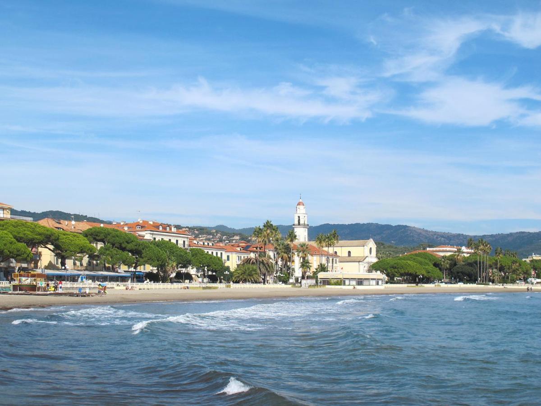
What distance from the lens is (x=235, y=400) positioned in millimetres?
16500

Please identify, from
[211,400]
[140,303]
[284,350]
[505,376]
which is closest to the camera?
[211,400]

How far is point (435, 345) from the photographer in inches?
1133

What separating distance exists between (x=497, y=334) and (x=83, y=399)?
27.0 m

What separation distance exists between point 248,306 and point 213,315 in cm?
1296

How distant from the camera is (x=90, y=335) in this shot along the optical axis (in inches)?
1157

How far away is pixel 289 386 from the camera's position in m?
18.4

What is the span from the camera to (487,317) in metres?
46.9

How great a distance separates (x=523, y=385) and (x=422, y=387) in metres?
3.62

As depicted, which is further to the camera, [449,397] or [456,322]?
[456,322]

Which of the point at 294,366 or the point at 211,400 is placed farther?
the point at 294,366

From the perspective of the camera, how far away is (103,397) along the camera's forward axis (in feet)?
52.3

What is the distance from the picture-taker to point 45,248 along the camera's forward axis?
75812mm

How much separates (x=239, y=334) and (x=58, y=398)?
16362 millimetres

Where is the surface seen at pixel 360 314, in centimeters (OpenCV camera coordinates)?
(747, 919, 4828)

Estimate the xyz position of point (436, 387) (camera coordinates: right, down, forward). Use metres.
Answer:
(5.31, 5.91, 18.70)

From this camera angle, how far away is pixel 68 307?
152 feet

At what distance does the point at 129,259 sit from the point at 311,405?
6544cm

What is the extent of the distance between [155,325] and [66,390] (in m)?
17.3

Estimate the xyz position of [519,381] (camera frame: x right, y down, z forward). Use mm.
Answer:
(8615, 6167, 20203)

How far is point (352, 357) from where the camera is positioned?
24.7 metres

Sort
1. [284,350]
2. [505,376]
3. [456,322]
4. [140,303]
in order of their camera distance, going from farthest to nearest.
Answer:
[140,303] → [456,322] → [284,350] → [505,376]

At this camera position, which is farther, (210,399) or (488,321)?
(488,321)
